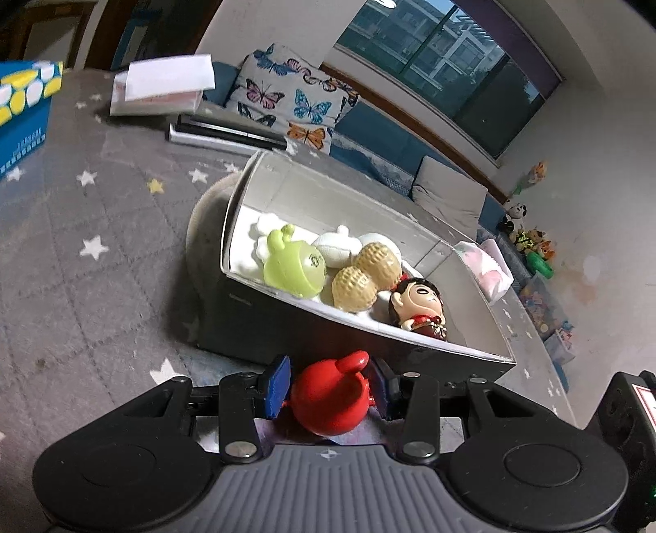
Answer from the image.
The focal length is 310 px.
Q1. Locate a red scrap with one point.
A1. I don't see any red scrap in this image.

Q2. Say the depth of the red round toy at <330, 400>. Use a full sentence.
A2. The red round toy at <330, 400> appears at a camera distance of 154 millimetres.

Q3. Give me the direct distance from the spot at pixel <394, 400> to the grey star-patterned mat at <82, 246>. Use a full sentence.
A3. The Euclidean distance from the spot at pixel <394, 400> to the grey star-patterned mat at <82, 246> measures 225 millimetres.

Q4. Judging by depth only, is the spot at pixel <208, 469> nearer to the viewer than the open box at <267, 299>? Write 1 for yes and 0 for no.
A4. 1

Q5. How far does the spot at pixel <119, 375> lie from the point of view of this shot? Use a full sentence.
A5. The camera is separated from the spot at pixel <119, 375> by 136 millimetres.

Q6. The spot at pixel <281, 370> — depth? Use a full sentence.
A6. The distance between the camera and the spot at pixel <281, 370> comes out to 126 millimetres.

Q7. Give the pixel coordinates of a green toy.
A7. <293, 263>

